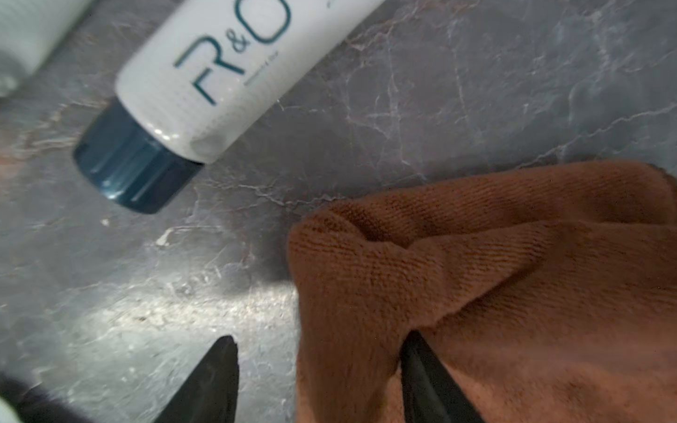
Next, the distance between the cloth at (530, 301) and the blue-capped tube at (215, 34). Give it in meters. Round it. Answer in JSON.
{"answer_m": 0.11}

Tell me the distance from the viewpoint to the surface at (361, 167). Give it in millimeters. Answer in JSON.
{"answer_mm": 113}

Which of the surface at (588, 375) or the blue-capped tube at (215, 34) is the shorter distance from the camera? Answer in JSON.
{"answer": "blue-capped tube at (215, 34)"}

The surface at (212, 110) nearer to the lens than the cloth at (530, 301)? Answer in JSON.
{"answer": true}

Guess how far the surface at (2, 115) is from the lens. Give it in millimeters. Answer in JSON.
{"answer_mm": 90}

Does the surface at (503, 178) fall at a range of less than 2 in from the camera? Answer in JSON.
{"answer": false}

